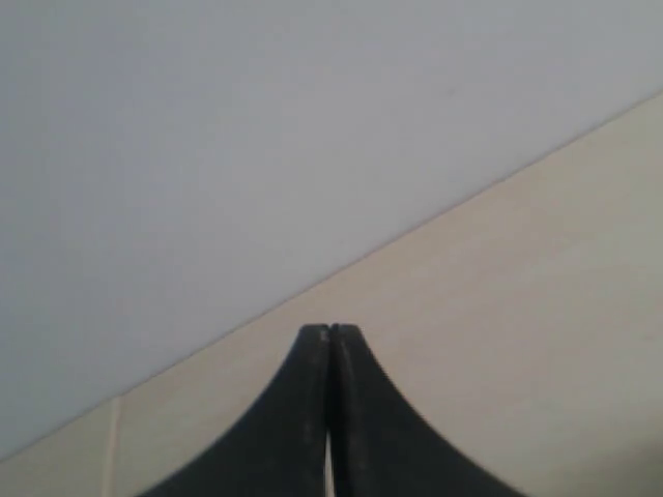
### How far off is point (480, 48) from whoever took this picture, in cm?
Maybe 41.4 cm.

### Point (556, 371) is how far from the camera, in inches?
Around 14.9 in.

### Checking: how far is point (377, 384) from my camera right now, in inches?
Point (377, 384) sits about 3.5 in away.

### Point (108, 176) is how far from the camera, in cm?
42.0 cm from the camera.

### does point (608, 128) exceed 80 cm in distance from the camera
no

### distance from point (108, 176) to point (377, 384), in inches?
15.3 in or so.

